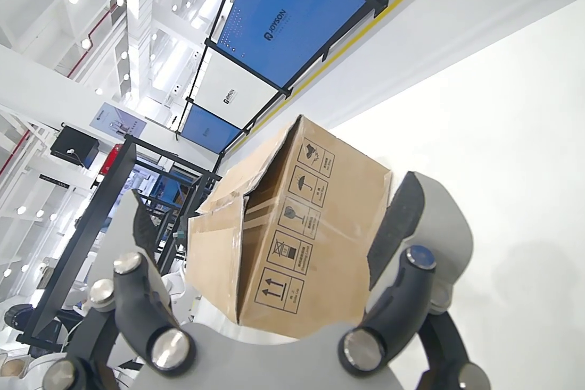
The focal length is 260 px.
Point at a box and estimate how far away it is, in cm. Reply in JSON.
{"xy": [280, 238], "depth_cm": 27.0}
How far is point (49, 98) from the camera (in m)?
3.44
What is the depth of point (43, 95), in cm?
341.8
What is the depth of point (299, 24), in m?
2.52
